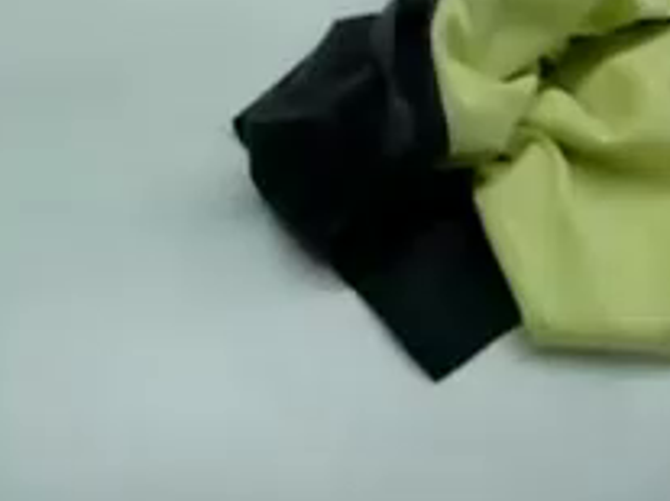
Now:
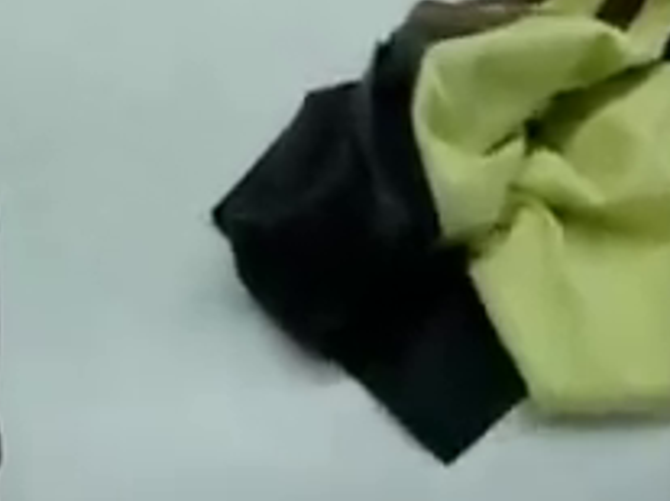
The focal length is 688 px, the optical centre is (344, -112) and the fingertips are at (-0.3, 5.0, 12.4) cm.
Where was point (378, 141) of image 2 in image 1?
[397, 64]
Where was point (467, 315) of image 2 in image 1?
[468, 237]
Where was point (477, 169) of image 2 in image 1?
[490, 93]
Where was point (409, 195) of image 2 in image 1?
[421, 115]
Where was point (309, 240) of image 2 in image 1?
[322, 152]
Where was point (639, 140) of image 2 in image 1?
[650, 90]
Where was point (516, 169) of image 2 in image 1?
[527, 105]
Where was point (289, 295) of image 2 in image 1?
[299, 201]
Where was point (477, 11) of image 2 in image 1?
out of view
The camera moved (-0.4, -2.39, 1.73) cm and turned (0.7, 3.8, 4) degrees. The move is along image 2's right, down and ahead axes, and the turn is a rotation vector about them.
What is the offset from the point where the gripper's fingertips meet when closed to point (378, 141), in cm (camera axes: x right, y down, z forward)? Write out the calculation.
Match in image 1: (397, 64)
Lens distortion: too large to triangulate
Estimated depth ~ 22.1 cm
Right of the camera ~ 1.1 cm
Down from the camera ~ 8.5 cm
From the fingertips = (right, down, depth) - fingertips = (1.1, 8.5, 22.1) - (-0.3, 5.0, 12.4) = (1.4, 3.5, 9.7) cm
Would closing now pinch that exact spot? no
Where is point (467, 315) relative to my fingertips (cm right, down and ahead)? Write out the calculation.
Match in image 1: (468, 237)
Lens distortion: too large to triangulate
Estimated depth ~ 20.7 cm
Right of the camera ~ 4.4 cm
Down from the camera ~ 15.1 cm
From the fingertips = (right, down, depth) - fingertips = (4.4, 15.1, 20.7) - (-0.3, 5.0, 12.4) = (4.7, 10.1, 8.3) cm
Would closing now pinch that exact spot? no
